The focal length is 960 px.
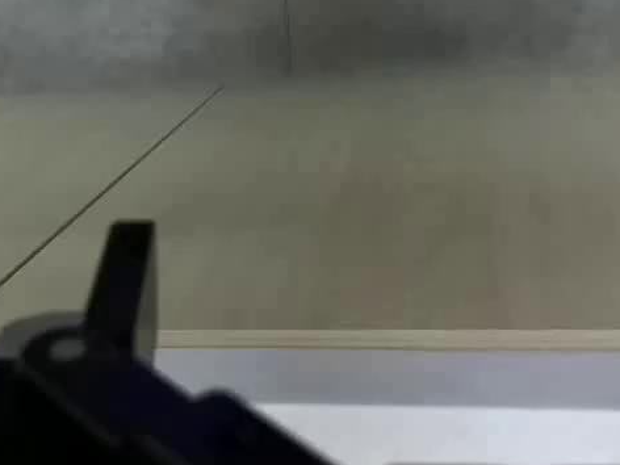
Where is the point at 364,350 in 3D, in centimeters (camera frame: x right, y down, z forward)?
(2.4, 5.3, 44.3)

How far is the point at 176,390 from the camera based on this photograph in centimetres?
10.2

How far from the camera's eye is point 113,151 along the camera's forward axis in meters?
0.837

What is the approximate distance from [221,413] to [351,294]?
392mm

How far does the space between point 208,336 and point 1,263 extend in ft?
0.602

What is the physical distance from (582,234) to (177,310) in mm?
225

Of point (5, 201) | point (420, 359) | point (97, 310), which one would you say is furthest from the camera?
point (5, 201)

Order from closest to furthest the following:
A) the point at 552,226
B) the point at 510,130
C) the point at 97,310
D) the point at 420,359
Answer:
the point at 97,310
the point at 420,359
the point at 552,226
the point at 510,130

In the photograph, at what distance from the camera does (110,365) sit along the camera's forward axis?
0.113m

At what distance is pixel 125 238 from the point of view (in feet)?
0.484

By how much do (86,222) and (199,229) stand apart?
0.087 m

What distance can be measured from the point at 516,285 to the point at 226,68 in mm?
808

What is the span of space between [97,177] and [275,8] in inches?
20.21

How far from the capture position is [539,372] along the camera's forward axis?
37.7 cm

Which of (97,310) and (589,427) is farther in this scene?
(589,427)

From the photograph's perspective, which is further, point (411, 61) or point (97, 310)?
point (411, 61)

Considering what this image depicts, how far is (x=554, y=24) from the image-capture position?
3.752 feet

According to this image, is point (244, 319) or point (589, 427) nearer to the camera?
point (589, 427)

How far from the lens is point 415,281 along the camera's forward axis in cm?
49.9

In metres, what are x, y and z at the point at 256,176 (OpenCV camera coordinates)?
(-0.040, -0.042, 0.717)

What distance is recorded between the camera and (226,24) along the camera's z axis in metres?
1.205

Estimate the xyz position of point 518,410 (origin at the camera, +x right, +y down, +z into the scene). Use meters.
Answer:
(0.075, 0.064, 0.362)

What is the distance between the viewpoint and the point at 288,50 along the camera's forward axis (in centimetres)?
120.5
